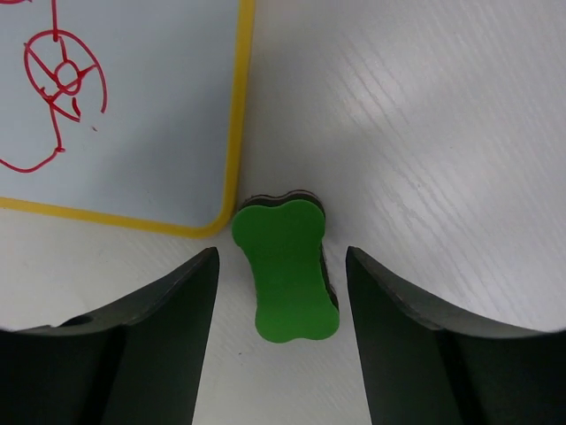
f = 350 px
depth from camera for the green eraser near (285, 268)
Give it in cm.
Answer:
About 16 centimetres
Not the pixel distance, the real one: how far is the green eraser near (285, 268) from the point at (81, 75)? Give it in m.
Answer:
About 0.13 metres
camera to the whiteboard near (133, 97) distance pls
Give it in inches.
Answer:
About 6 inches
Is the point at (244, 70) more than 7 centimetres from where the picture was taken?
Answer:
Yes
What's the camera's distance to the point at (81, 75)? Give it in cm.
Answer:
About 15 centimetres
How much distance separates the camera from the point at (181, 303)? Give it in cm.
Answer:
About 10 centimetres
